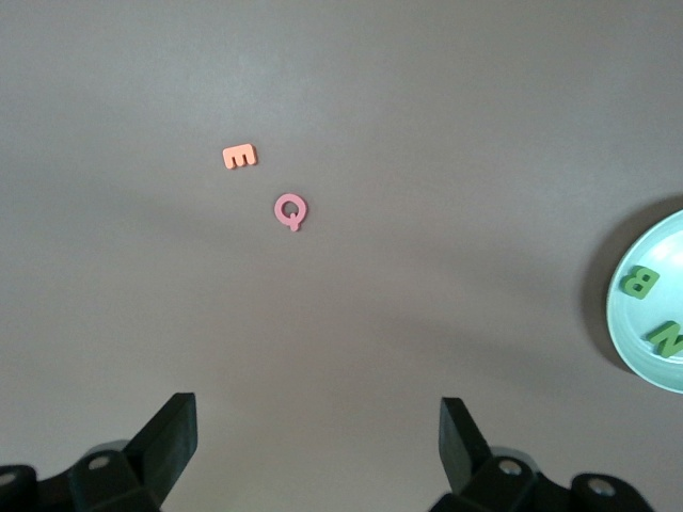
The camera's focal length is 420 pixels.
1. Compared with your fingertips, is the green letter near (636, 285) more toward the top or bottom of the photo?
top
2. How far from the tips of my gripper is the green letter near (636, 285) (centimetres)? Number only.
39.7
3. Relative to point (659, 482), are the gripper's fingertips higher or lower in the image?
higher
